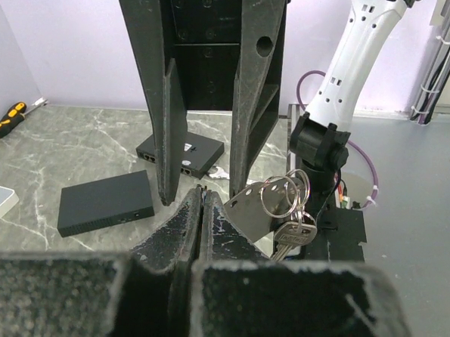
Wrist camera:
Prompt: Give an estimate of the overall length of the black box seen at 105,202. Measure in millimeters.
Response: 158 mm

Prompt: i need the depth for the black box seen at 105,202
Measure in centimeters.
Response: 57.3 cm

